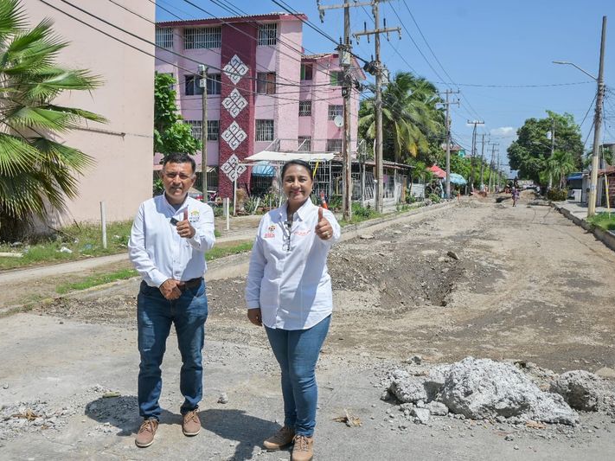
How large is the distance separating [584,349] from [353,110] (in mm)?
34218

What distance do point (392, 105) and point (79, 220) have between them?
32170 mm

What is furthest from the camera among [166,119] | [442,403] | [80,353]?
[166,119]

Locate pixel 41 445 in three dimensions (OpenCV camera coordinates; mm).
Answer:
(-1643, 1332, 3656)

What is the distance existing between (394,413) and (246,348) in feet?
7.30

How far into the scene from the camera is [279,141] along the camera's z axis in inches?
1403

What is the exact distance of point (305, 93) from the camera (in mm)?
36625

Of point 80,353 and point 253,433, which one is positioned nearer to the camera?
point 253,433

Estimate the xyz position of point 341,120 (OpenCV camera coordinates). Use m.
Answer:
(2.04, -6.64, 35.82)

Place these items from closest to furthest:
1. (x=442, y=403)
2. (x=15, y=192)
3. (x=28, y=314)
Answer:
(x=442, y=403), (x=28, y=314), (x=15, y=192)

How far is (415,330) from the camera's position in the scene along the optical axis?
7812mm

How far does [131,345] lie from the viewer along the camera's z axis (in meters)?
6.10

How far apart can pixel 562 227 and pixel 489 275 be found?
16431mm

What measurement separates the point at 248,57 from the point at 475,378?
3341 centimetres

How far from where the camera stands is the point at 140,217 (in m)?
3.79

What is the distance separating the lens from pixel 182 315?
3785 millimetres

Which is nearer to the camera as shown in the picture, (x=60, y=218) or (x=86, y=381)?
(x=86, y=381)

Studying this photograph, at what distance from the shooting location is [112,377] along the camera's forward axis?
4968 mm

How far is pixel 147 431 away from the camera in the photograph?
372cm

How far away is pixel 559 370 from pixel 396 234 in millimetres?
15836

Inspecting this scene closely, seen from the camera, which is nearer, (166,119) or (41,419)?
(41,419)

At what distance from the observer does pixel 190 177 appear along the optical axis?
392 centimetres

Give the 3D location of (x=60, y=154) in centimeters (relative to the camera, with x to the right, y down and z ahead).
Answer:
(-485, -149, 1158)
